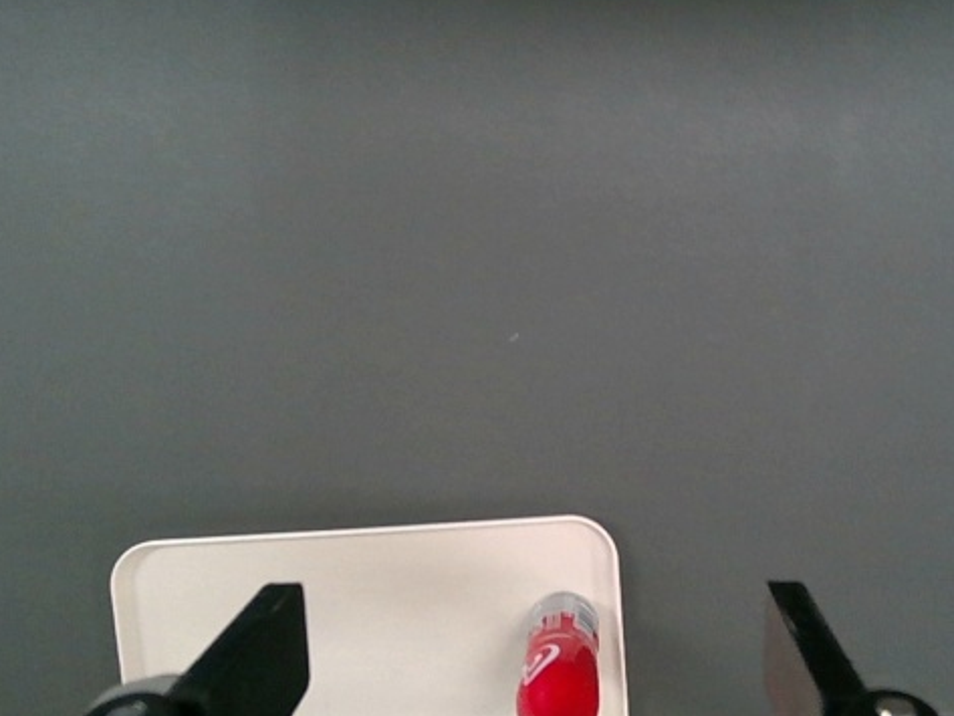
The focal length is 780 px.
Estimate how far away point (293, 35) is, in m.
0.551
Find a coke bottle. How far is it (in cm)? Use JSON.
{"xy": [559, 670], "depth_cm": 48.1}
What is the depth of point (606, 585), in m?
0.581
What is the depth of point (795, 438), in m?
0.574
